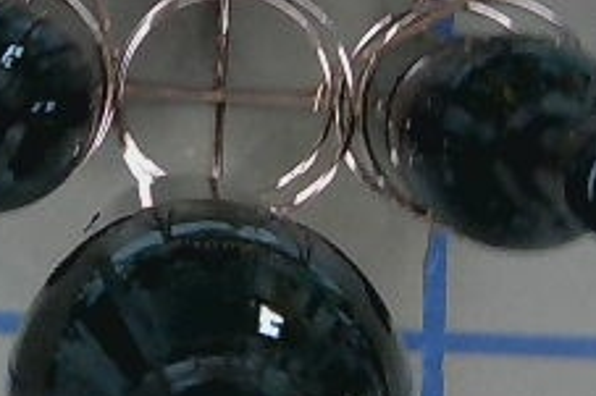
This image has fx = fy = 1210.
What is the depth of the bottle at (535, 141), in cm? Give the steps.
Real size ~ 6.5 cm
Edge pixels: (535, 38), (535, 247)
Size in pixels = 247 - 38 = 209 px
Distance from the camera = focal length * real size / size in pixels = 1210 * 6.5 / 209 = 37.6 cm
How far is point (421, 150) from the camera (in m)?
0.394
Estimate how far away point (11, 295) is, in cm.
54.0
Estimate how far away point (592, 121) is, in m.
0.345
